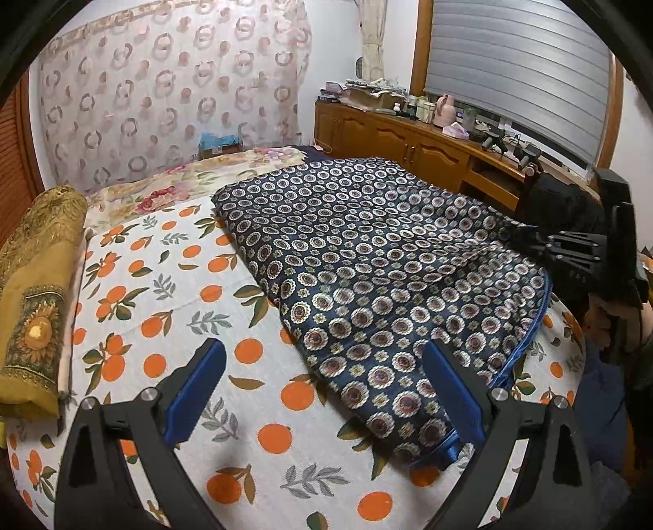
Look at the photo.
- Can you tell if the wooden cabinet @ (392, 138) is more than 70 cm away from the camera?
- yes
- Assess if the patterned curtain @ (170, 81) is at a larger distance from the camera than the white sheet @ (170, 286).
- yes
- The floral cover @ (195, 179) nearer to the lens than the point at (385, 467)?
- no
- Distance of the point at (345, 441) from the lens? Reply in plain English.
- 13.0 cm, roughly.
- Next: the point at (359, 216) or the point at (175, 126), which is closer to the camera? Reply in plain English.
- Looks like the point at (359, 216).
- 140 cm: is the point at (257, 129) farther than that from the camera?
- yes
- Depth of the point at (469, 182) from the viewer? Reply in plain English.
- Somewhere near 109.1 cm.
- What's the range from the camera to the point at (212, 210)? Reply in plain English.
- Close to 30.6 cm.
